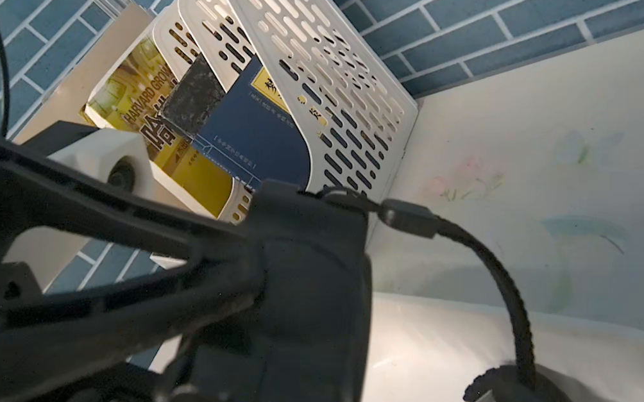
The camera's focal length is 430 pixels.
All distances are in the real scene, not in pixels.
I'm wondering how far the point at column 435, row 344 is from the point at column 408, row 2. I'd say 334 mm.
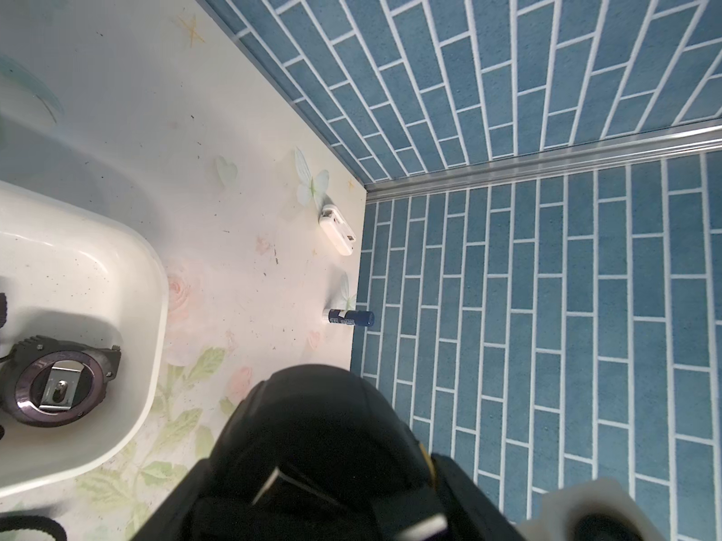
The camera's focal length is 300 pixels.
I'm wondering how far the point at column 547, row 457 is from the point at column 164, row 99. I'd say 724 mm.
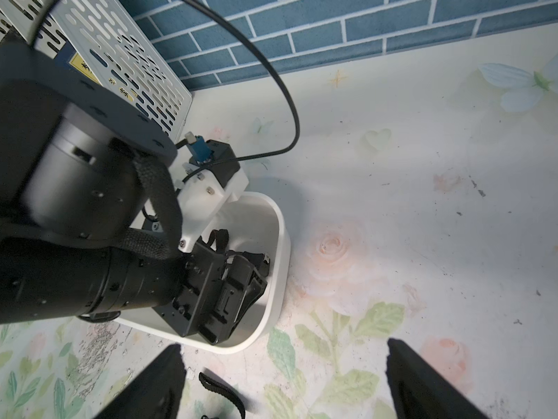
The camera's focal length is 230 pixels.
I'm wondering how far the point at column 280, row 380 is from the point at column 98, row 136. I'd say 272 mm.
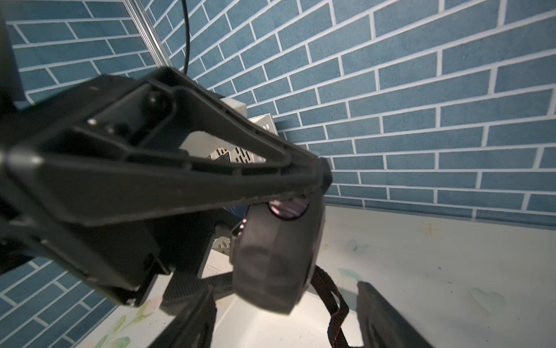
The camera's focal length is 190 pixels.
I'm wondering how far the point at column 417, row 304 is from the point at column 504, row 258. I'd say 163 mm.
